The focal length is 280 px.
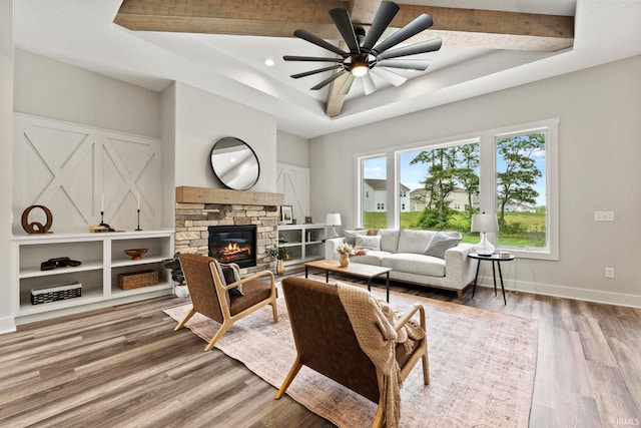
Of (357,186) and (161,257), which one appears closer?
(161,257)

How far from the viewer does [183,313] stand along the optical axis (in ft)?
11.0

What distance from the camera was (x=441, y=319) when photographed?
3.15m

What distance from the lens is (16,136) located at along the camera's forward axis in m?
3.35

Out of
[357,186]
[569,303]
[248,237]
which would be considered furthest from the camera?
[357,186]

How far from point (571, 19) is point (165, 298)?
6.19 m

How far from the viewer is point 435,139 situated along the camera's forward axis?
5203 mm

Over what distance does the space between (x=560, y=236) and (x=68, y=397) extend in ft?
18.5

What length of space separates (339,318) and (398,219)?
4.54m

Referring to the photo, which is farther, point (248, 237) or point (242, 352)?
point (248, 237)

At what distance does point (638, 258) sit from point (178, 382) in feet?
17.3

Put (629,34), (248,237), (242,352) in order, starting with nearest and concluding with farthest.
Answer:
(242,352) < (629,34) < (248,237)

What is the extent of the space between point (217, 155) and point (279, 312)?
277 centimetres

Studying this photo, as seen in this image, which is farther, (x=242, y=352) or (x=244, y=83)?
(x=244, y=83)

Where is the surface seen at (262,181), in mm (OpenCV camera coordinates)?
(-1109, -617, 5367)

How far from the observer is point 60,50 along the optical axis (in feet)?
11.1

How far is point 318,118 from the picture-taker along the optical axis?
579 cm

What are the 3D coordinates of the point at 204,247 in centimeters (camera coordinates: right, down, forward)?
(-184, 52, 442)

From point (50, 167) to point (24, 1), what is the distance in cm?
182

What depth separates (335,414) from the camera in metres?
1.68

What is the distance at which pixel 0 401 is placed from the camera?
1.81 m

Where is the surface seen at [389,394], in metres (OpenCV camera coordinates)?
(0.36, 0.95, 1.47)

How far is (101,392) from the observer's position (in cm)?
189
